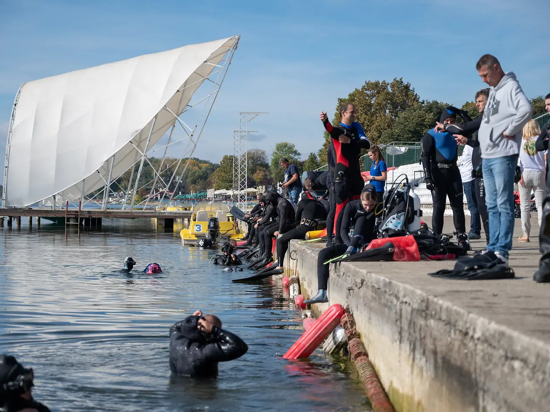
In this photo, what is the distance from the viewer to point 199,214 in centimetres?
2824

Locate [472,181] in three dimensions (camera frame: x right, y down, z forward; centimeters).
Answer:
(295, -36, 942)

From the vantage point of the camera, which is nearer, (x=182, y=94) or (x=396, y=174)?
(x=396, y=174)

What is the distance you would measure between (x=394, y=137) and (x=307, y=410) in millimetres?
47391

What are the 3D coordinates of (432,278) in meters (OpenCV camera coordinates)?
(1.25, 0.58, 5.00)

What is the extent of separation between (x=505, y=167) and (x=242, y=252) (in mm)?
13255

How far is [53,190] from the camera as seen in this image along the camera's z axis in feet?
150

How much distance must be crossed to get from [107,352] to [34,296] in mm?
5229

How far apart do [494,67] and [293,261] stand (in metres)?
7.21

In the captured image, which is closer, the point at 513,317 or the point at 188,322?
the point at 513,317

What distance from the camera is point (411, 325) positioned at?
4.13m

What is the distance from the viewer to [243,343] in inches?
226

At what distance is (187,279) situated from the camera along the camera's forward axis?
1452 cm

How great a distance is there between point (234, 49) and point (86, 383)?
125 ft

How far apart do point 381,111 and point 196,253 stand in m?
37.7

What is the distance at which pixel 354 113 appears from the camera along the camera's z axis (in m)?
8.62

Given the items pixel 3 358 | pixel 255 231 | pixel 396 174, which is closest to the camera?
pixel 3 358

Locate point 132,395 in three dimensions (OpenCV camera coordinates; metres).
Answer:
(-1.23, 1.64, 5.41)

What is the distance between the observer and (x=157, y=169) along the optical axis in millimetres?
51748

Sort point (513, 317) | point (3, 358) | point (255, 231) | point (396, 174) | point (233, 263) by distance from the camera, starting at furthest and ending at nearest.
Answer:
point (396, 174), point (255, 231), point (233, 263), point (3, 358), point (513, 317)

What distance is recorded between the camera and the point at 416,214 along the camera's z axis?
310 inches

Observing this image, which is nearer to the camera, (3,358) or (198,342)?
(3,358)

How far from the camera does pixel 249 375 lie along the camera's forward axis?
240 inches
